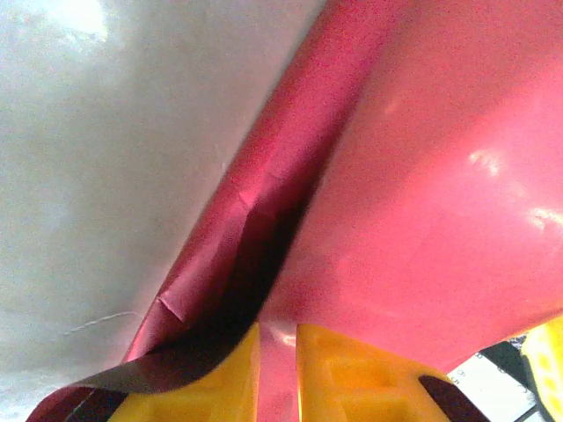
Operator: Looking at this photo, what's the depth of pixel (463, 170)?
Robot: 87 mm
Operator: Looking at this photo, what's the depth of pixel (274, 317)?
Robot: 95 mm
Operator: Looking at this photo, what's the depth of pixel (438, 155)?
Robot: 83 mm
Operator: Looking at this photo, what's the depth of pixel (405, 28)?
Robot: 65 mm
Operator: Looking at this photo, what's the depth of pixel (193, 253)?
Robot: 70 mm
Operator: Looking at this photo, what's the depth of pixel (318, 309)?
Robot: 100 mm
